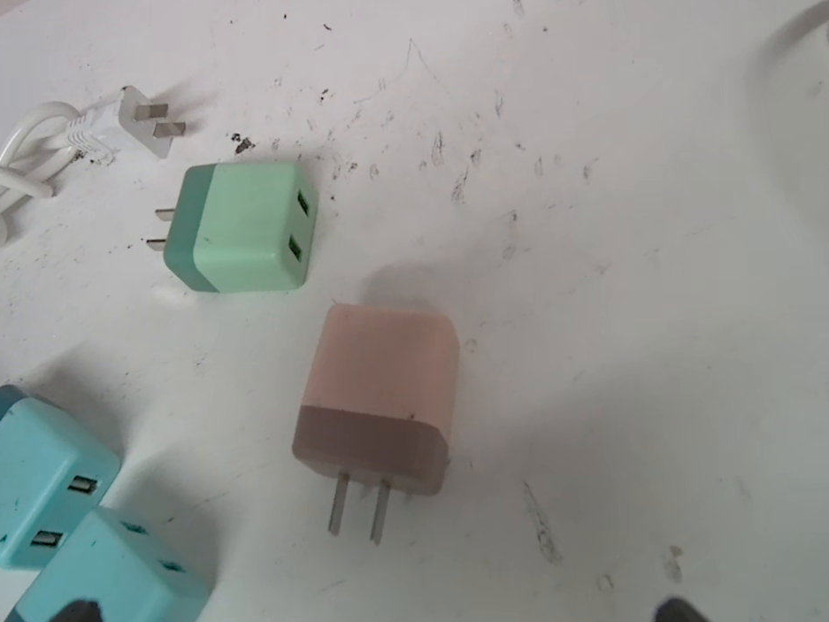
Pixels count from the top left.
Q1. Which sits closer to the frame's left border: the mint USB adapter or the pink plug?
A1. The mint USB adapter

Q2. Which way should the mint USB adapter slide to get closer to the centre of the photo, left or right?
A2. Right

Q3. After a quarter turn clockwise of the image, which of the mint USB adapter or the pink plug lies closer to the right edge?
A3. The mint USB adapter

